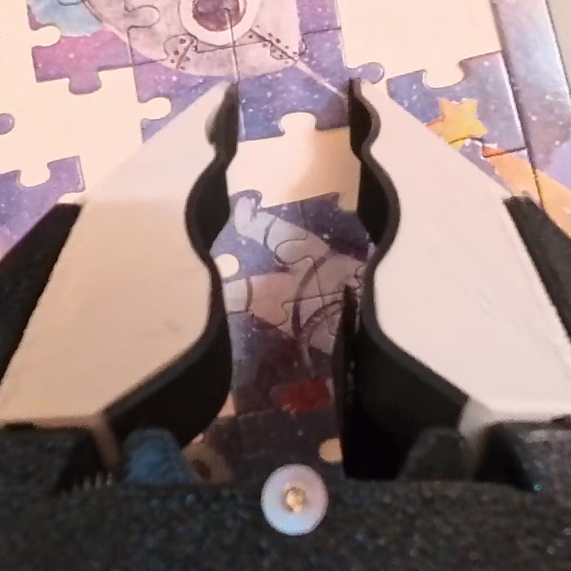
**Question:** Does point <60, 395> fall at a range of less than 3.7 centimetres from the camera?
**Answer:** no

